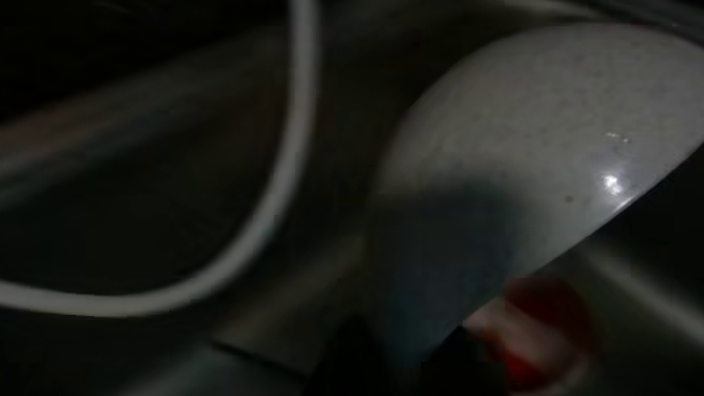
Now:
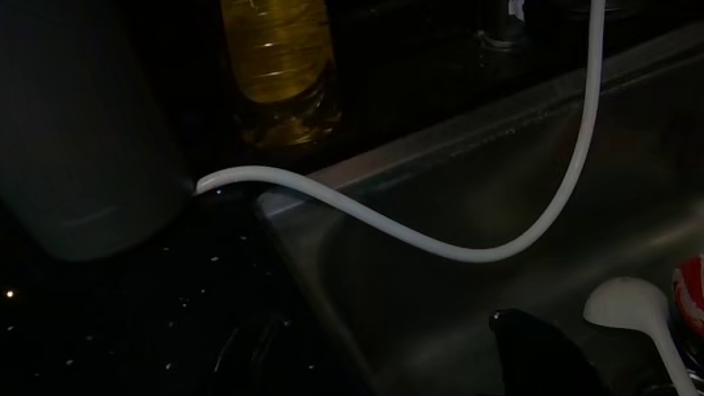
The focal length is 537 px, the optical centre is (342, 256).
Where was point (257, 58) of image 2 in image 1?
out of view
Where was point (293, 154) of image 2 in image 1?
out of view
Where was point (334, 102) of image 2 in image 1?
out of view
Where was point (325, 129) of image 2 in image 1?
out of view
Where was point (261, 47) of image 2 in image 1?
out of view
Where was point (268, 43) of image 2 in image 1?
out of view
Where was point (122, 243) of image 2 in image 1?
out of view
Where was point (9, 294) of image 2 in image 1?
out of view
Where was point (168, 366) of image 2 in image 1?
out of view
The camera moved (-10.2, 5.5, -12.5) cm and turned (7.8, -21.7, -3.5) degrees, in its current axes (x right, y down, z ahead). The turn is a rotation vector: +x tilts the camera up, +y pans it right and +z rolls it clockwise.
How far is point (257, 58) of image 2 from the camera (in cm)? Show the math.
In image 1: out of view, so can't triangulate
Depth ~ 39.1 cm
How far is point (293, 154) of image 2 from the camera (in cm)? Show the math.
In image 1: out of view, so can't triangulate
Depth ~ 40.7 cm
